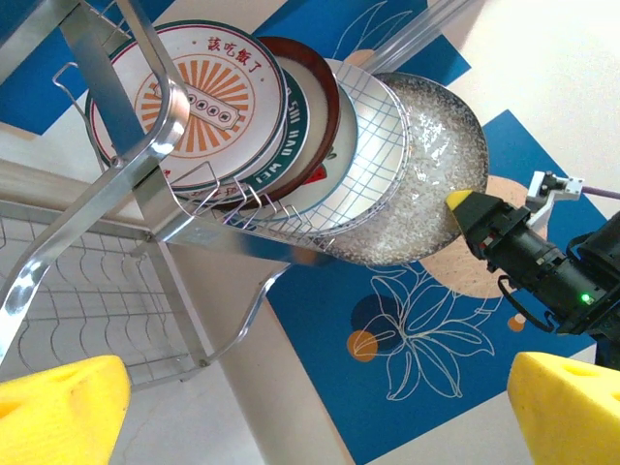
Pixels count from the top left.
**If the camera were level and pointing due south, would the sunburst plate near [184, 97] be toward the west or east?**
East

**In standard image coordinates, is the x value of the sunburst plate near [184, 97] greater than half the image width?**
No

